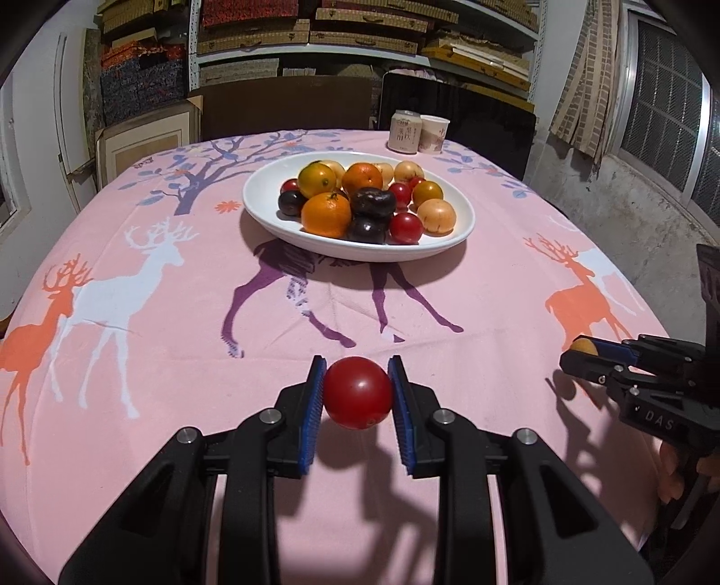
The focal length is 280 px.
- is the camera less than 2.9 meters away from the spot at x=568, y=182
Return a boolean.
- True
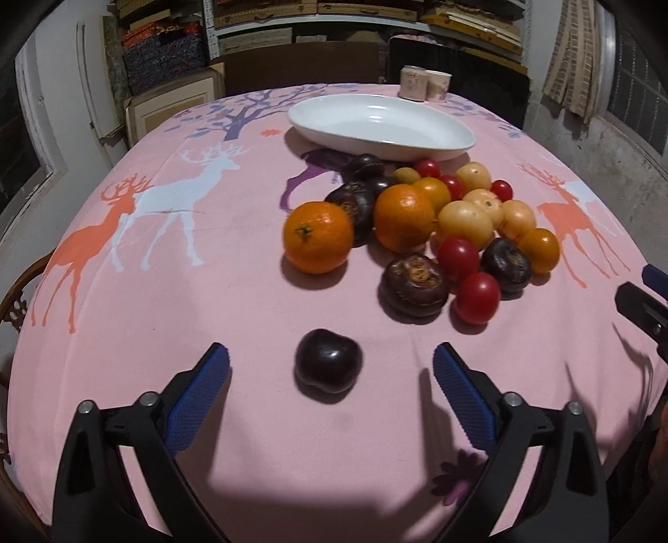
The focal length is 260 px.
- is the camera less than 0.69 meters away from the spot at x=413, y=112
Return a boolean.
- True
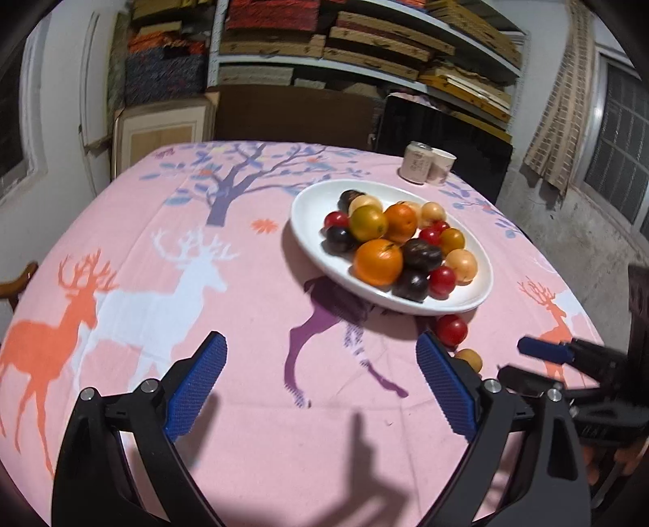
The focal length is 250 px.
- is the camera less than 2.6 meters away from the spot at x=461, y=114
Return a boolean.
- True
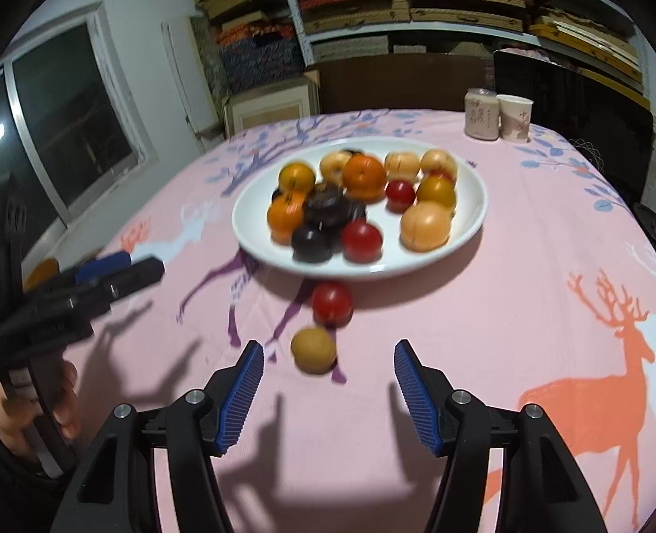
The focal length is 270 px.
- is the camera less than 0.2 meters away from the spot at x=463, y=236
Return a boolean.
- True
